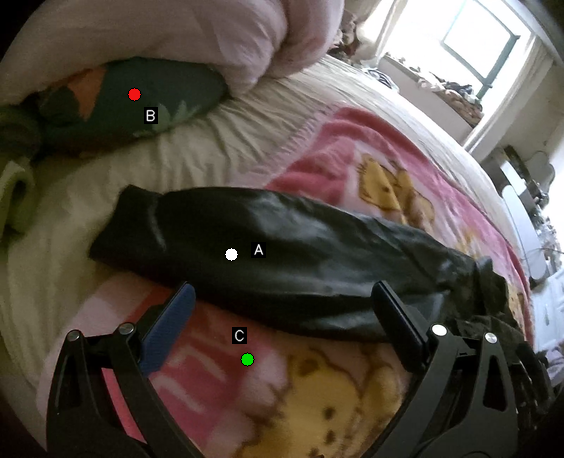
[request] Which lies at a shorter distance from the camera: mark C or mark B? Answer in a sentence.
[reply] In the comparison between mark C and mark B, the closer to the camera is mark C.
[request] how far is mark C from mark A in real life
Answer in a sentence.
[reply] The straight-line distance between mark A and mark C is 9.0 cm.
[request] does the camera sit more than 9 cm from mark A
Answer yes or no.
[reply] Yes
